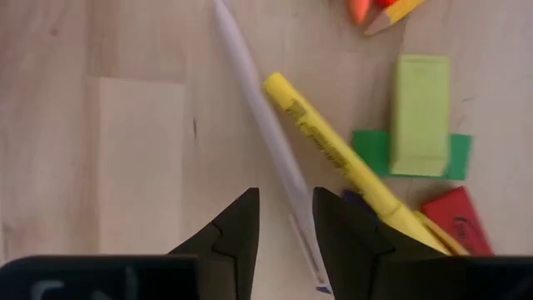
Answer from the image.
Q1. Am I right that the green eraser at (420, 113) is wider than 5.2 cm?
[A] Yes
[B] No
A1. [B] No

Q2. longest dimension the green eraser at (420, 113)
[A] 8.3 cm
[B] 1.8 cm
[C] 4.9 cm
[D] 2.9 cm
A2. [C] 4.9 cm

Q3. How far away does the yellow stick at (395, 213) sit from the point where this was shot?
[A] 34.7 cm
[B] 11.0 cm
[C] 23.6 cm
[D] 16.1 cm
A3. [B] 11.0 cm

